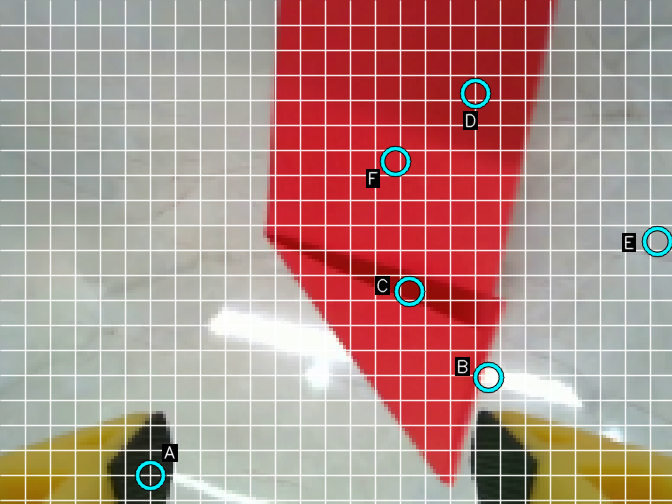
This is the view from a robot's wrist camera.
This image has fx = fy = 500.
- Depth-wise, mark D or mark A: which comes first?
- Mark A is closer to the camera.
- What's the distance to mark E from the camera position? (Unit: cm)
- Close to 17.5 centimeters.
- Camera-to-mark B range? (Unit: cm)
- The depth is 20.2 centimeters.
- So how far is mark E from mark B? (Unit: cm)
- Approximately 7.8 centimeters.
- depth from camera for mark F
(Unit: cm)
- It's roughly 18.7 centimeters from the lens.
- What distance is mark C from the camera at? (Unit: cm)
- It's roughly 19.8 centimeters from the lens.
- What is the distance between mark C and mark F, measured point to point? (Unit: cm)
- Approximately 5.1 centimeters.
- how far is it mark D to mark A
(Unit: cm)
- Around 15.4 centimeters.
